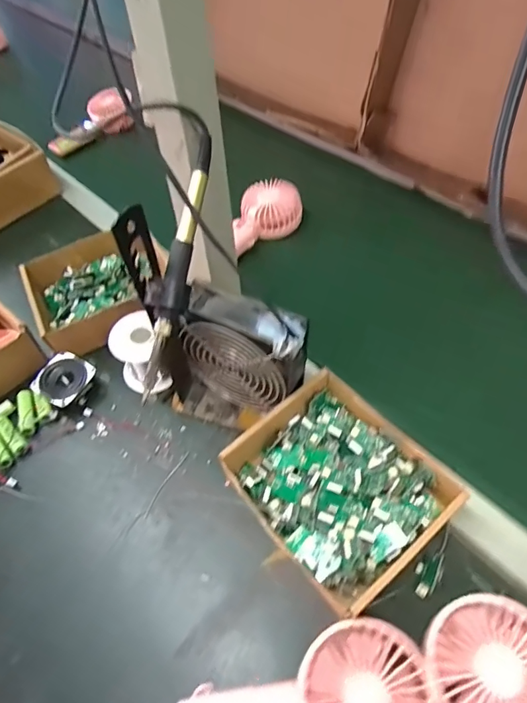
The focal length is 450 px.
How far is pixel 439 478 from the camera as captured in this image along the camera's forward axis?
0.39m

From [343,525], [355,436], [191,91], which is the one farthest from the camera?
[355,436]

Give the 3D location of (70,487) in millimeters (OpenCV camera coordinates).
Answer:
(-189, 133, 442)

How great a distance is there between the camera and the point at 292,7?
0.94 metres

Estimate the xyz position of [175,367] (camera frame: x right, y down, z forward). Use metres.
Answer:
(-0.092, 0.017, 0.471)

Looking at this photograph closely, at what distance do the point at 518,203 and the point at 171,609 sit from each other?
24.87 inches

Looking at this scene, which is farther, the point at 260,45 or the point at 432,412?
the point at 260,45

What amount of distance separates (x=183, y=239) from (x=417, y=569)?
33.0cm

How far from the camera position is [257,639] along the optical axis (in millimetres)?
358

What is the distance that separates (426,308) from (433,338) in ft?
0.17

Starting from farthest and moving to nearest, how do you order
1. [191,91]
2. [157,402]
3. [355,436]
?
1. [157,402]
2. [355,436]
3. [191,91]

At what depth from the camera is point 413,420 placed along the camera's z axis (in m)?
0.76

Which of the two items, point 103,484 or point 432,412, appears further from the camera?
point 432,412

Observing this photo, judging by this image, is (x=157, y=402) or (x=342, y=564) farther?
(x=157, y=402)

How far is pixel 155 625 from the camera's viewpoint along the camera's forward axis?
1.204ft

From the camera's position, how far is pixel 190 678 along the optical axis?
345mm

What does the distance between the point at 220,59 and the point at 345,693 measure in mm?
1032

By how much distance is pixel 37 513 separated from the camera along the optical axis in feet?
1.42

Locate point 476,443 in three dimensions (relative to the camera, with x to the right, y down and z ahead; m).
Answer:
(0.350, 0.151, 0.744)

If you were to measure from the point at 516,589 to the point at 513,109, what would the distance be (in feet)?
1.19

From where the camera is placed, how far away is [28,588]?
393mm

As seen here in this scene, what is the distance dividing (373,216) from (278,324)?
0.42 m

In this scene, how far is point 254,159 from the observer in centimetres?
71.8
